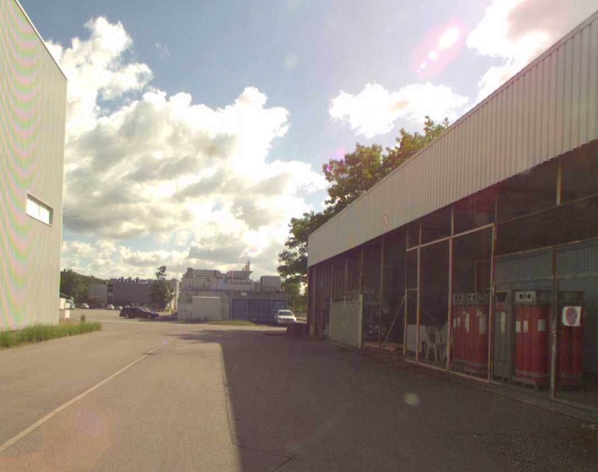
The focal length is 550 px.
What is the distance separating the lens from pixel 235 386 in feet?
33.8

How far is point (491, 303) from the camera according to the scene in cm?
1188

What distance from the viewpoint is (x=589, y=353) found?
11.8 meters

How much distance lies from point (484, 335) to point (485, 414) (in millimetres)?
4398

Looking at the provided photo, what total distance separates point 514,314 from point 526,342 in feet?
2.68

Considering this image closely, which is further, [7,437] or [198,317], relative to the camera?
[198,317]

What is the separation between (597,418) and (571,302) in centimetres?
415

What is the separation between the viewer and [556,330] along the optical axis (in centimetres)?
961

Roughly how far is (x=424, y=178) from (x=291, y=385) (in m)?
6.81

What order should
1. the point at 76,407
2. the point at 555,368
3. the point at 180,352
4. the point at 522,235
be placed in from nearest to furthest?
the point at 76,407, the point at 555,368, the point at 180,352, the point at 522,235

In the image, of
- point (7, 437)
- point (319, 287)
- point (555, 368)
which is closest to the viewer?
point (7, 437)

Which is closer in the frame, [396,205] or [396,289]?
[396,205]

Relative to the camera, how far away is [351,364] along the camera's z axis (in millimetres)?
15379

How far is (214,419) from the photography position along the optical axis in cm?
719

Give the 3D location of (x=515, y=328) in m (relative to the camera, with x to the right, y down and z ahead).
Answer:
(4.20, 1.91, 11.90)

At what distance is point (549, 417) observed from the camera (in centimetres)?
814

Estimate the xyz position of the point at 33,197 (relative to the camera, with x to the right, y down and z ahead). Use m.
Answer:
(-13.10, -1.95, 25.47)

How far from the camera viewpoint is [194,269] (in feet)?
214

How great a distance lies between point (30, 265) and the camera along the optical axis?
24.8 m

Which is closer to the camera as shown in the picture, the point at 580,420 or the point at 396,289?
the point at 580,420

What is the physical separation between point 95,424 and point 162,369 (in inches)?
267

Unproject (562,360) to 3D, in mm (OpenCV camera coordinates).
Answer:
(4740, 2350, 11050)

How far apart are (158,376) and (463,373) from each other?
22.3 ft
